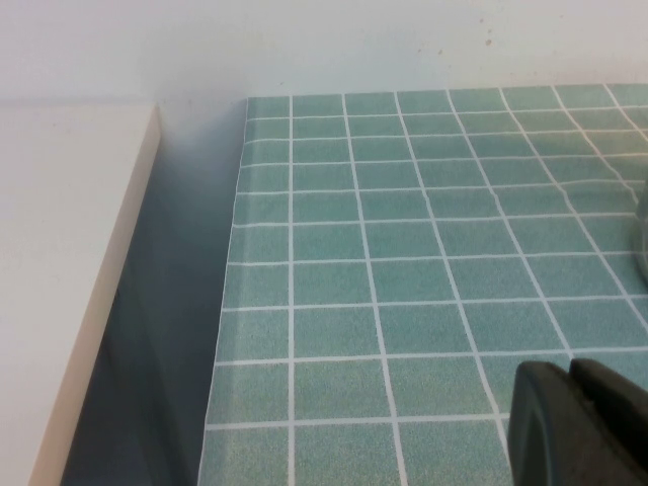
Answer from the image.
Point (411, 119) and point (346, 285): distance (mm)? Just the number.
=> 226
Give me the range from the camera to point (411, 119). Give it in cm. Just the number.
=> 54.0
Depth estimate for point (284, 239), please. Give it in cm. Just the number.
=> 40.9
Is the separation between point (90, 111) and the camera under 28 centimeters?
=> No
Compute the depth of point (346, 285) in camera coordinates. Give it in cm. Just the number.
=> 37.1
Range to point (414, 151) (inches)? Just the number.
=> 19.6
